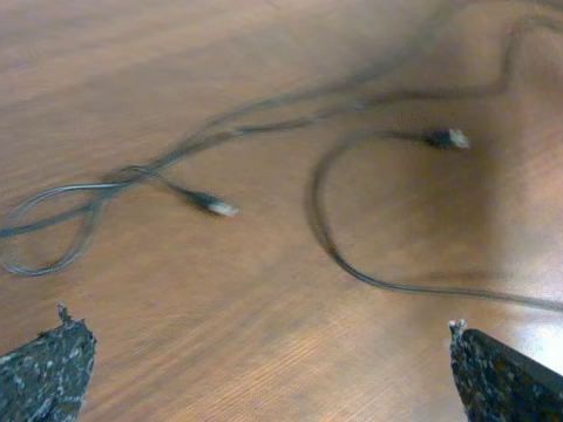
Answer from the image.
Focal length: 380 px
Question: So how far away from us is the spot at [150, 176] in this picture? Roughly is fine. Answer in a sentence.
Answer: The camera is separated from the spot at [150, 176] by 12in.

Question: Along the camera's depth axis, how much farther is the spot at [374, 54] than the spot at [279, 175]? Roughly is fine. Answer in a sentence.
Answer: Measured from the camera, the spot at [374, 54] sits behind the spot at [279, 175] by 3in.

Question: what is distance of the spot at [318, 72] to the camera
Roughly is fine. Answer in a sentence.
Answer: Relative to the camera, the spot at [318, 72] sits at a depth of 15in.

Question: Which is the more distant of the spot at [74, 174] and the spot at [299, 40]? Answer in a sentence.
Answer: From the camera's viewpoint, the farther of the spot at [74, 174] and the spot at [299, 40] is the spot at [299, 40].

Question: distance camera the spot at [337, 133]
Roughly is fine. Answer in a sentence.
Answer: The spot at [337, 133] sits 13in from the camera.

